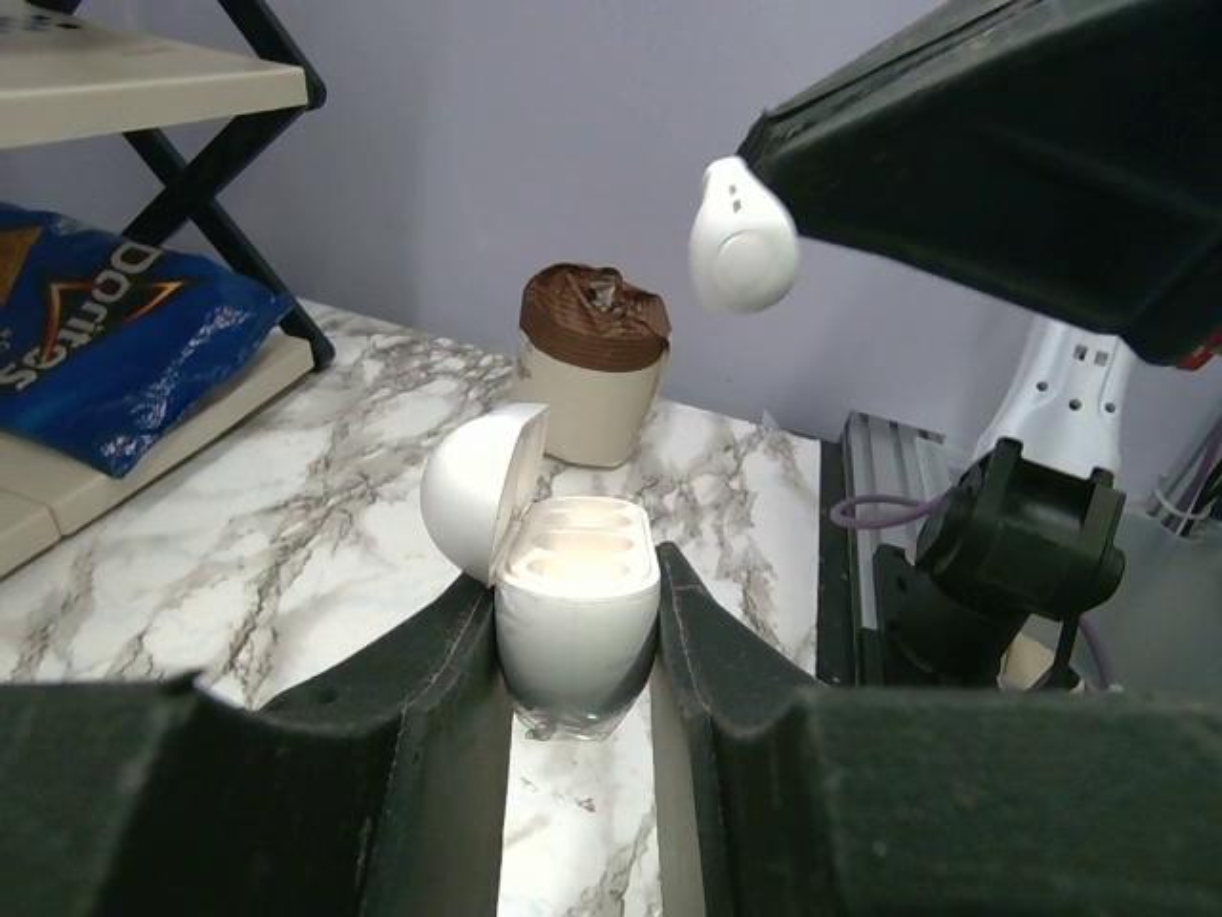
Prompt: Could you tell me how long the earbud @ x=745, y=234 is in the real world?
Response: It measures roughly 22 mm.

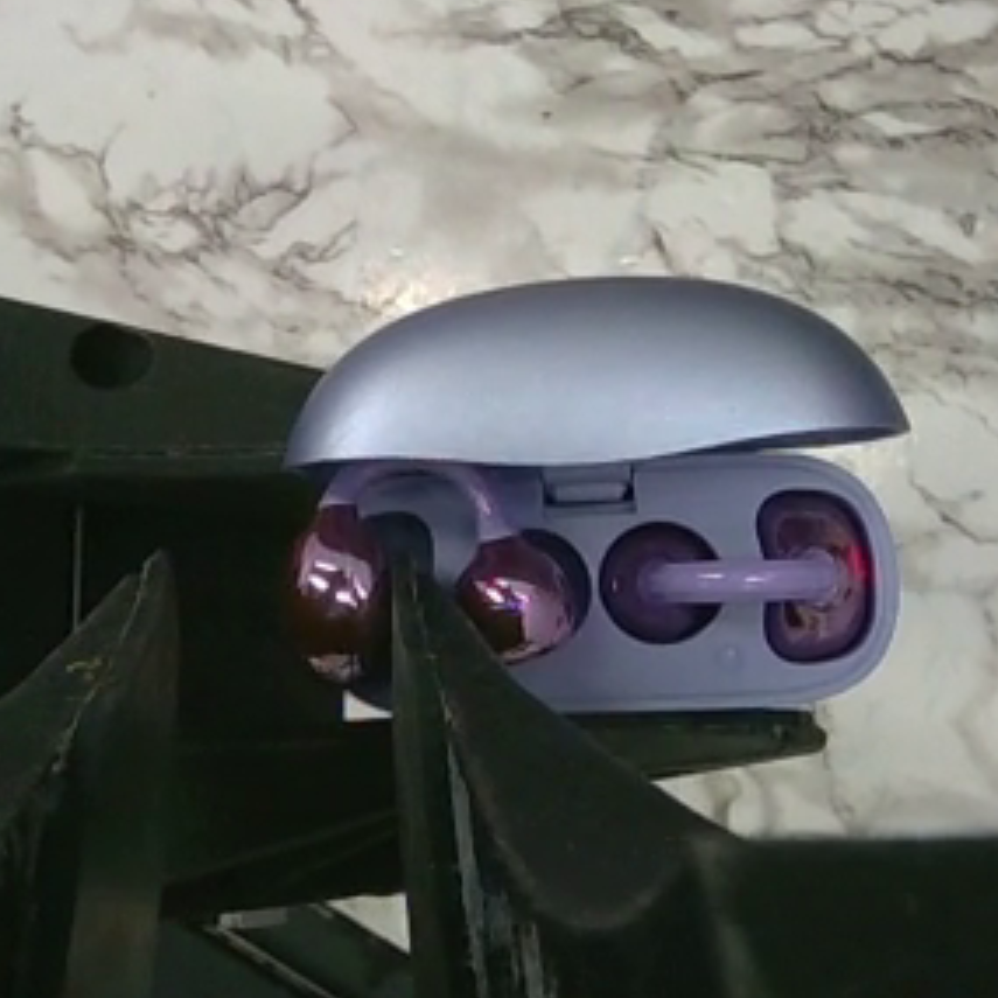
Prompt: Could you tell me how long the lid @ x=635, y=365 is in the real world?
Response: It measures roughly 53 mm.

